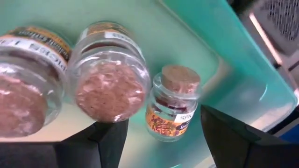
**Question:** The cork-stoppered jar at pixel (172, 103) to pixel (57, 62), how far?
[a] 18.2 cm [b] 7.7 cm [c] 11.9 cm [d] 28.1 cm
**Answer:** [b] 7.7 cm

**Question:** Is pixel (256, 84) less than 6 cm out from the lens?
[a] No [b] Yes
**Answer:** [a] No

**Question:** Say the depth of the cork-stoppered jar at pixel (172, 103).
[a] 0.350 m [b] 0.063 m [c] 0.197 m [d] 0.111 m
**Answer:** [d] 0.111 m

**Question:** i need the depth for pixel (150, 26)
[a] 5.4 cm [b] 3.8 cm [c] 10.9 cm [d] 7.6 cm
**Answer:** [c] 10.9 cm

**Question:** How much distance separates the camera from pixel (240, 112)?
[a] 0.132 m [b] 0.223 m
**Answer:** [a] 0.132 m

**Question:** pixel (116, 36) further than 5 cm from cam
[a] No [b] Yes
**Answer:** [b] Yes

